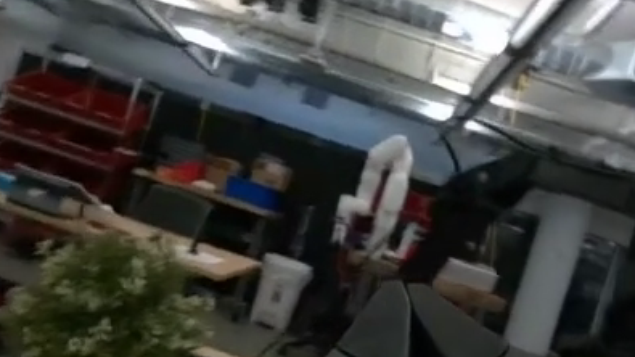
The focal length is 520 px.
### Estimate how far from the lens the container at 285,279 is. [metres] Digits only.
4.997

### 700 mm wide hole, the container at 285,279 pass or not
yes

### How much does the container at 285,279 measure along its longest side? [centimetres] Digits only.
65.9

